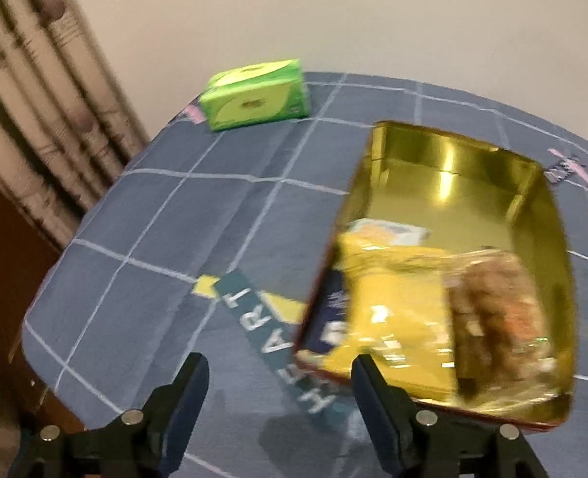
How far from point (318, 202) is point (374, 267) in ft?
0.39

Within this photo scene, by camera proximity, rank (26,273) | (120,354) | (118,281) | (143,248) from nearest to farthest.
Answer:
(120,354) → (118,281) → (143,248) → (26,273)

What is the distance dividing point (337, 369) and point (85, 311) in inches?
9.84

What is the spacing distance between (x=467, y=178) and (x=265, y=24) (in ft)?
1.40

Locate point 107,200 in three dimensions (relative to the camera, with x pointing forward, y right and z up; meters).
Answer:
(0.344, -0.249, 0.059)

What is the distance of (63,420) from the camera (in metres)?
0.59

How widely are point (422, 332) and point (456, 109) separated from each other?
365 millimetres

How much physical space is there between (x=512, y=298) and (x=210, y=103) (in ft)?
1.25

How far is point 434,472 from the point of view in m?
0.05

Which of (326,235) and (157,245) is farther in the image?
(157,245)

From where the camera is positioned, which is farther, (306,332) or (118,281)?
(118,281)

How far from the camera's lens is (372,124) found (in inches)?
13.57

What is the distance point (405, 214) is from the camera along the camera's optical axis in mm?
250

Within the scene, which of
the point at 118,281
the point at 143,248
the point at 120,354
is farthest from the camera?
the point at 143,248

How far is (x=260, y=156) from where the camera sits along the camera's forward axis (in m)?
0.33

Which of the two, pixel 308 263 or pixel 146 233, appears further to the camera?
pixel 146 233

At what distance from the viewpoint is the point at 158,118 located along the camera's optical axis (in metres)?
0.71

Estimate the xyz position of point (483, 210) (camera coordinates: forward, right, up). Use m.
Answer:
(0.242, 0.179, 0.032)

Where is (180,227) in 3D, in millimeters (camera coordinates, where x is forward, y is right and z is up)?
(282, -113, 13)

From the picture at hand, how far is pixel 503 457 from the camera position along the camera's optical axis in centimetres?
4.5

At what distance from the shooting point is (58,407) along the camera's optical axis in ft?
2.03

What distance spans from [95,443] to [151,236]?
9.97 inches

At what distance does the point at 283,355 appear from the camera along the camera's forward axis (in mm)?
189
